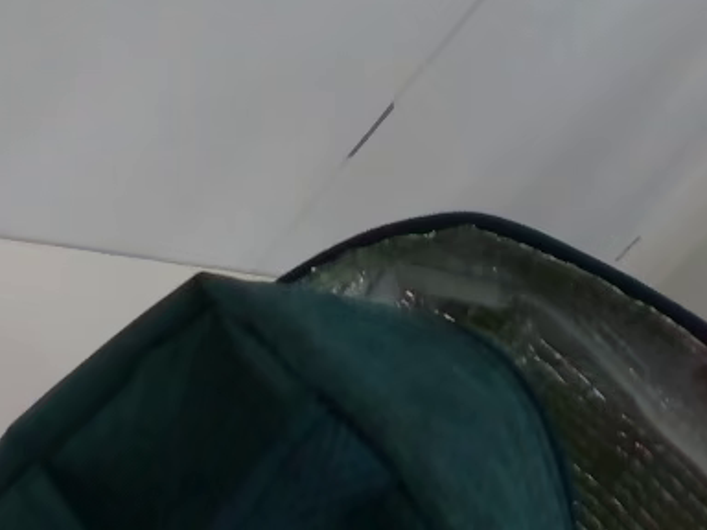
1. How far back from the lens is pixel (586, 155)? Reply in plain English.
1.029 meters.
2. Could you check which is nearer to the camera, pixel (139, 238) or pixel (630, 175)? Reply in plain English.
pixel (139, 238)
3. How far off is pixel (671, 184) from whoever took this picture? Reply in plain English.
That's 1.312 meters.
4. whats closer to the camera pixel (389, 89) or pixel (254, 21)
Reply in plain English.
Pixel (254, 21), it seems.
